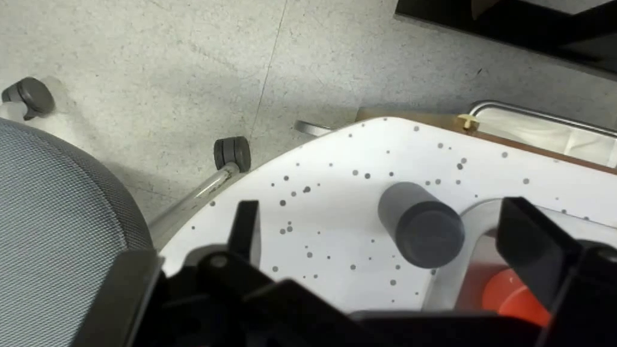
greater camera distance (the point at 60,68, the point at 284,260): The point at 60,68
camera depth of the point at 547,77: 740 millimetres
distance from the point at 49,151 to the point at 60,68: 540 millimetres
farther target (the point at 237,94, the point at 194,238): The point at 237,94
